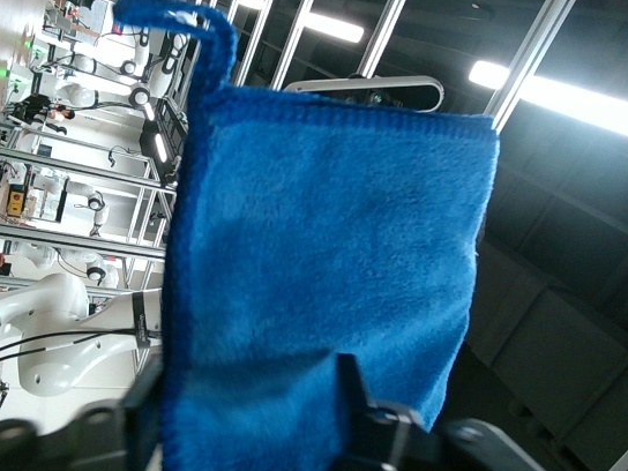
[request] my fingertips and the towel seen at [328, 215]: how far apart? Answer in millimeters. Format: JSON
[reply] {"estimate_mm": 73}
